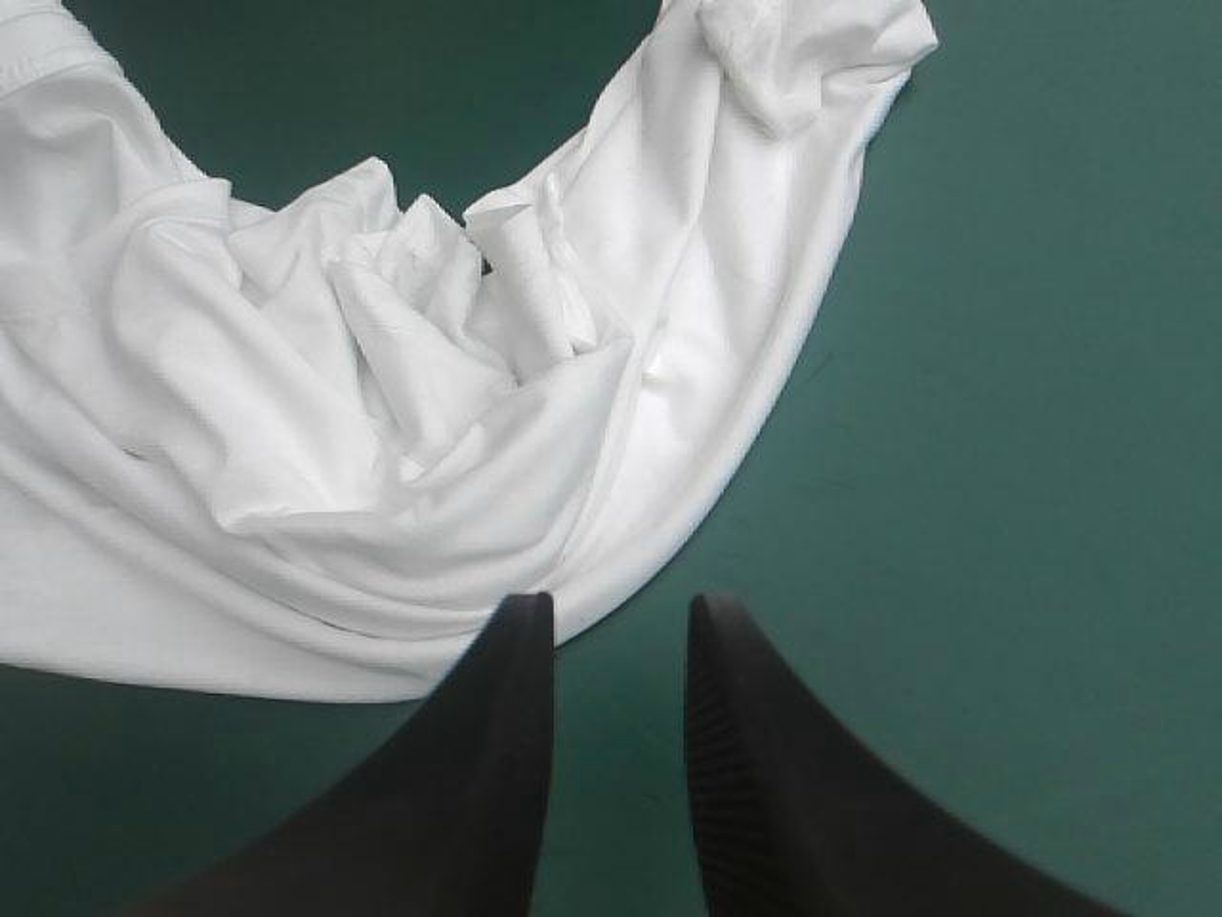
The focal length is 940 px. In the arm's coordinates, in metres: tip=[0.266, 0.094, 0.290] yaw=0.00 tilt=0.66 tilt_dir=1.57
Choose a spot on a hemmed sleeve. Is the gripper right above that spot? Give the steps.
Hemmed sleeve: at (778, 48)
Where the gripper would land: (609, 686)
Gap right in the image ≈ 0.060 m
Gap up in the image ≈ 0.232 m
Image right, in the arm's axes = (cos(yaw), sin(yaw)) = (cos(0.00), sin(0.00)) = (1.000, 0.000)
Image up, in the arm's axes = (-sin(yaw), cos(yaw)) = (0.000, 1.000)
Move = gap right × image right + gap up × image up = 0.060 × (1.000, 0.000) + 0.232 × (0.000, 1.000) = (0.060, 0.232) m
Target = tip + move = (0.266, 0.094) + (0.060, 0.232) = (0.326, 0.326) m
Length of the move = √(0.060² + 0.232²) = 0.240 m
Lined up (within 0.02 m)? 0.240 ≥ 0.02, so no
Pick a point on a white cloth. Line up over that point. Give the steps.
White cloth: at (298, 438)
Where the gripper would land: (609, 686)
Gap right in the image ≈ -0.115 m
Gap up in the image ≈ 0.086 m
Image right, in the arm's axes = (cos(yaw), sin(yaw)) = (cos(0.00), sin(0.00)) = (1.000, 0.000)
Image up, in the arm's axes = (-sin(yaw), cos(yaw)) = (0.000, 1.000)
Move = gap right × image right + gap up × image up = -0.115 × (1.000, 0.000) + 0.086 × (0.000, 1.000) = (-0.115, 0.086) m
Target = tip + move = (0.266, 0.094) + (-0.115, 0.086) = (0.151, 0.180) m
Length of the move = √((-0.115)² + 0.086²) = 0.144 m
Already lined up (within 0.02 m)? 0.144 ≥ 0.02, so no
